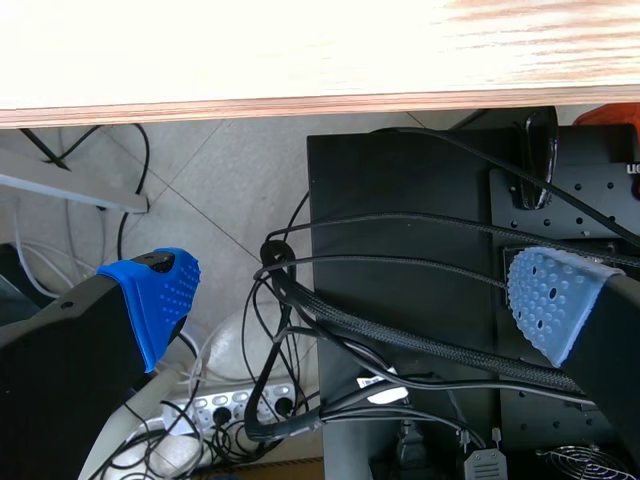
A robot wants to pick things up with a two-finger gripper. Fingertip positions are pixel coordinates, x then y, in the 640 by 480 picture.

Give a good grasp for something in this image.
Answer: [[400, 229], [400, 289]]

